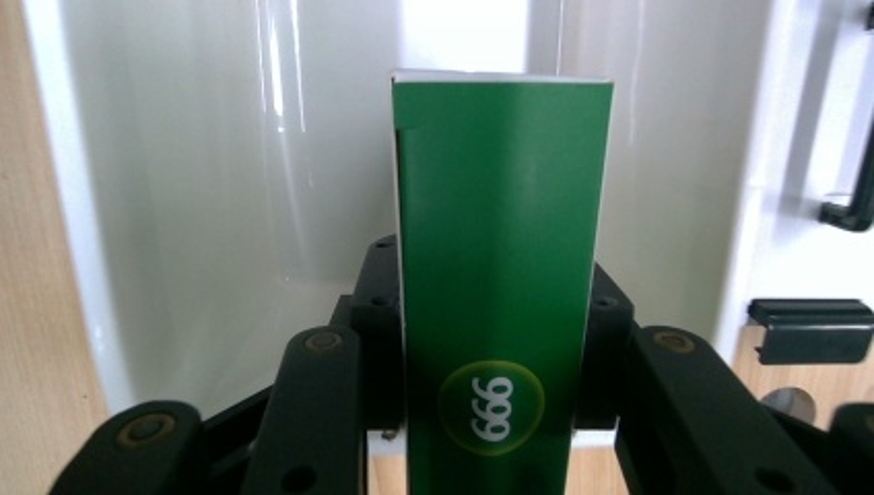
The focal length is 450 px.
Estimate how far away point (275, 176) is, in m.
0.225
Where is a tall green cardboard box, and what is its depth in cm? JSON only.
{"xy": [501, 135], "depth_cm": 6.2}
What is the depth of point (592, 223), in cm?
6.7
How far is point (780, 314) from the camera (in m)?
0.239
